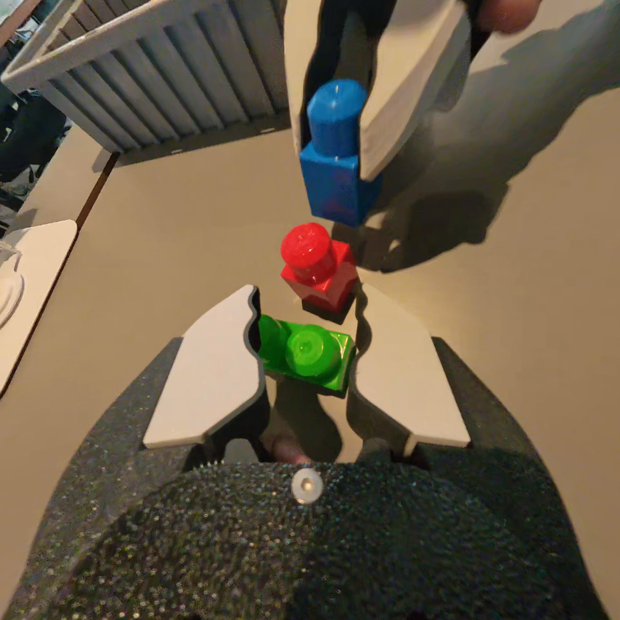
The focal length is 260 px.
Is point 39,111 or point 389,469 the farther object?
point 39,111

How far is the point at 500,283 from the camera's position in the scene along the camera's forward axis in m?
0.149

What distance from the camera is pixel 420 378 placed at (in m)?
0.075

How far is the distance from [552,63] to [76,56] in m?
0.395

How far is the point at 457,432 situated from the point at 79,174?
20.58 inches

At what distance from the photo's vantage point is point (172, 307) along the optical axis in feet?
0.732

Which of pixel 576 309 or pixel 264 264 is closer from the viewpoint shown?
pixel 576 309

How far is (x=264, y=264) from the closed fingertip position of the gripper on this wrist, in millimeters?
78

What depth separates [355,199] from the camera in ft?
0.429

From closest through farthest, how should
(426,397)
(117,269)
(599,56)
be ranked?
(426,397) < (599,56) < (117,269)

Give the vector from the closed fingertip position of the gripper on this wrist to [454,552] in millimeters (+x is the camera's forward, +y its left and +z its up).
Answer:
(-102, -23, -50)

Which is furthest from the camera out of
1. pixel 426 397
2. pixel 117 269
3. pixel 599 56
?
pixel 117 269

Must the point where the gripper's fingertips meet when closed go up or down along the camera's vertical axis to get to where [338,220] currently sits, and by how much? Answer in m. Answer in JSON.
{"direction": "up", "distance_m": 0.040}

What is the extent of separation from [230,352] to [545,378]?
14.9 cm

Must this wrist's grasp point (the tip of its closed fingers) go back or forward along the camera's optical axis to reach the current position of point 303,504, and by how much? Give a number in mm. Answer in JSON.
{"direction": "back", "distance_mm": 96}

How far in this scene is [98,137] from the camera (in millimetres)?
336

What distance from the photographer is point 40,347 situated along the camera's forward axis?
259 millimetres

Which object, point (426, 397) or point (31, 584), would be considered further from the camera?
point (426, 397)

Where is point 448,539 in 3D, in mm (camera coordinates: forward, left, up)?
(43, -23, -38)

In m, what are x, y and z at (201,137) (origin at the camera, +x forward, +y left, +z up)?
(0.304, 0.126, 0.202)

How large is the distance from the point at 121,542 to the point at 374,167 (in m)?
0.137

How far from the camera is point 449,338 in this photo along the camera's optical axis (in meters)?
0.148

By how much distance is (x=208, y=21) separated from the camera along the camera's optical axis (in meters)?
0.208

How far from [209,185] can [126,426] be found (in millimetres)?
263

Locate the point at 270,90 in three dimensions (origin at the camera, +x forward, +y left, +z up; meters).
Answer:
(0.254, 0.039, 0.214)

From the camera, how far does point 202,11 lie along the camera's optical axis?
20.3 centimetres

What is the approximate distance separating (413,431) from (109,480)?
6.6 cm
